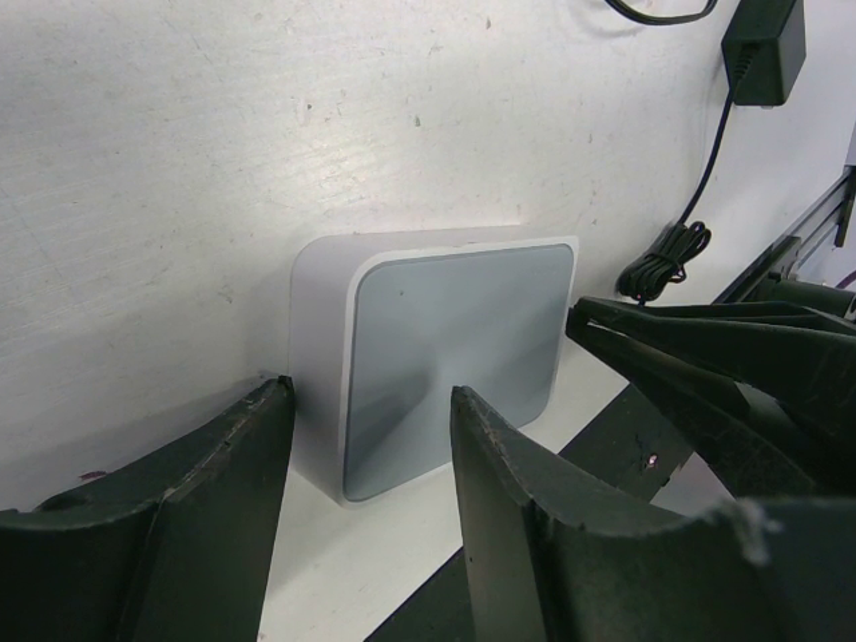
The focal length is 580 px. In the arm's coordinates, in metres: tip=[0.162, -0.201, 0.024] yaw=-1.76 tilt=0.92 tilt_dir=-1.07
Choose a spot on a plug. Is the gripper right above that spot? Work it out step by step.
Plug: at (764, 39)
Going straight down, the gripper lands at: (368, 394)
Error right in the image ~ 0.250 m
Error up in the image ~ 0.102 m
Image right, in the arm's axes = (cos(yaw), sin(yaw)) = (cos(-1.76), sin(-1.76)) = (-0.188, -0.982)
Image up, in the arm's axes = (-sin(yaw), cos(yaw)) = (0.982, -0.188)
Move = error right * image right + error up * image up = 0.250 * (-0.188, -0.982) + 0.102 * (0.982, -0.188) = (0.053, -0.265) m
Target = tip + move = (0.162, -0.201) + (0.053, -0.265) = (0.215, -0.466) m
Distance to move = sqrt(0.053**2 + (-0.265)**2) = 0.270 m
Lined up (within 0.02 m)? 0.270 >= 0.02, so no
